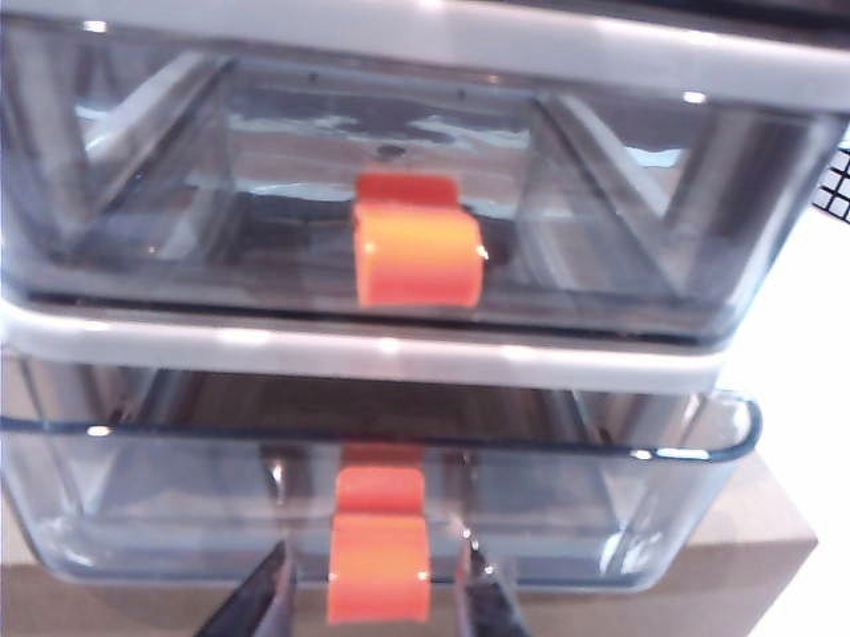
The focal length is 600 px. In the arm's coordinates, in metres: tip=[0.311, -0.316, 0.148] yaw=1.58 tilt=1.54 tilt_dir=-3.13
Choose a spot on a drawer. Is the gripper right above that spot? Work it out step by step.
Drawer: pixel (379, 511)
Going straight down, the gripper lands at: (371, 599)
Gap right in the picture ≈ -0.001 m
Gap up in the picture ≈ 0.017 m
Picture right, in the arm's axes = (cos(yaw), sin(yaw)) = (cos(1.58), sin(1.58)) = (-0.009, 1.000)
Picture up, in the arm's axes = (-sin(yaw), cos(yaw)) = (-1.000, -0.009)
Move = gap right × picture right + gap up × picture up = -0.001 × (-0.009, 1.000) + 0.017 × (-1.000, -0.009) = (-0.017, -0.001) m
Target = tip + move = (0.311, -0.316) + (-0.017, -0.001) = (0.294, -0.317) m
Length of the move = √((-0.017)² + (-0.001)²) = 0.017 m
Lined up (within 0.02 m)? 0.017 < 0.02, so yes
